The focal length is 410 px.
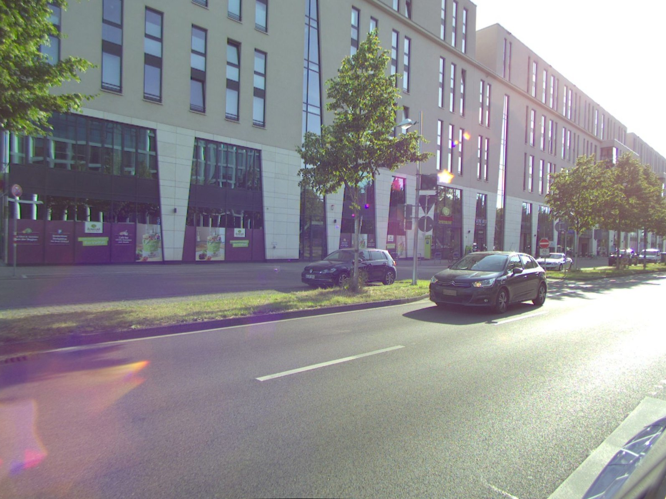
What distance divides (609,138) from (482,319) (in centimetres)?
8125

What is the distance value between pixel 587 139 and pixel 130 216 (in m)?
72.1

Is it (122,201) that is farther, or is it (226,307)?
(122,201)

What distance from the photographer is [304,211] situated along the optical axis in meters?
28.2

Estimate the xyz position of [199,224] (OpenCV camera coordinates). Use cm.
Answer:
(-753, -134, 2280)

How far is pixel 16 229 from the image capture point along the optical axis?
55.0 ft

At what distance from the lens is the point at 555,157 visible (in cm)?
5959

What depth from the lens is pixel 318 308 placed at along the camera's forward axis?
9395mm

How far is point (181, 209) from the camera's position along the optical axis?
71.6 ft

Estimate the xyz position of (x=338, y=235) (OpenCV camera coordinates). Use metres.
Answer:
(0.37, -0.95, 30.34)

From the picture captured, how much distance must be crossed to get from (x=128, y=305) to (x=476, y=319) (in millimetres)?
8097

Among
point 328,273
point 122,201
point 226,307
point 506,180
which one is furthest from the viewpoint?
point 506,180

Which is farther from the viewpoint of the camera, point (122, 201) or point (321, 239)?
point (321, 239)

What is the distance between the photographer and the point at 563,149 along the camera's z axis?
202 ft

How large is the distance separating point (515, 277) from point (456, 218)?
107 ft

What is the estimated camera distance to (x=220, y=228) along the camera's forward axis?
77.7 feet

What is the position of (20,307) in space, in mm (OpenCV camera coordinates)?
(-7267, 1292, 9105)

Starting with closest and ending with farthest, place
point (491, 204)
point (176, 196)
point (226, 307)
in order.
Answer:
point (226, 307)
point (176, 196)
point (491, 204)

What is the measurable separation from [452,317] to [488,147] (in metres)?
41.5

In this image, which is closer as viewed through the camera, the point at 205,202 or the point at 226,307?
the point at 226,307

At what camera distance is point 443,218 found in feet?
132

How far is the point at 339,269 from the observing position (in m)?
14.6

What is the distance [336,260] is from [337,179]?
312cm
